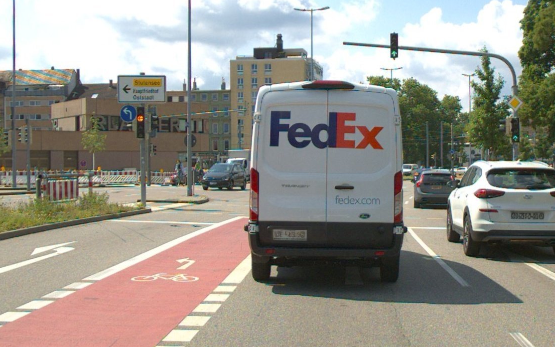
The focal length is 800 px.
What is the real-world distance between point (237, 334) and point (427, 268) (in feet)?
17.9

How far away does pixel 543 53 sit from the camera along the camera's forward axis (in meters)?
63.3

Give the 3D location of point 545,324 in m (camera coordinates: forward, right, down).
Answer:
(7.85, 2.67, 1.44)

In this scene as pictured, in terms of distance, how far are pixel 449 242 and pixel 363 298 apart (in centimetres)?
736

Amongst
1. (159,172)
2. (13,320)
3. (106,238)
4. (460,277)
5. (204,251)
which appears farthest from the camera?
(159,172)

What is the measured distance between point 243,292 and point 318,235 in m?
1.12

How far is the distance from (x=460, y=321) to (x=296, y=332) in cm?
177

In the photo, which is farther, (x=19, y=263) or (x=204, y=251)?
(x=204, y=251)

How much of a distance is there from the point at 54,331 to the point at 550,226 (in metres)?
8.52

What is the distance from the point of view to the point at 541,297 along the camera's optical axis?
30.6 feet

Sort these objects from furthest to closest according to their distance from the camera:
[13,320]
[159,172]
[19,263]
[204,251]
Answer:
[159,172] → [204,251] → [19,263] → [13,320]

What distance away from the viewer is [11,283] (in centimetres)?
1043

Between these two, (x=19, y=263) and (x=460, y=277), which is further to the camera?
(x=19, y=263)

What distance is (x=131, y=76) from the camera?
96.4ft

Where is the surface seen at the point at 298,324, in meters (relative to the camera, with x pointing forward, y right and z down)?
(7.91, 0.21, 1.41)

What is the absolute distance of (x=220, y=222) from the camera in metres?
21.9

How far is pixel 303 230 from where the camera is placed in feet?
32.3

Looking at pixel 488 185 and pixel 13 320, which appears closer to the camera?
pixel 13 320

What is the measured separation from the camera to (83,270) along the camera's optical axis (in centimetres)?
1188

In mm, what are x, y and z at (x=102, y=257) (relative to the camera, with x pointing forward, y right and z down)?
(13703, -2888, 1318)

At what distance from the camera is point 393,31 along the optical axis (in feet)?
90.4

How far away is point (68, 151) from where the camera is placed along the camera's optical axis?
248ft

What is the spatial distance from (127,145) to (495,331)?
239 feet
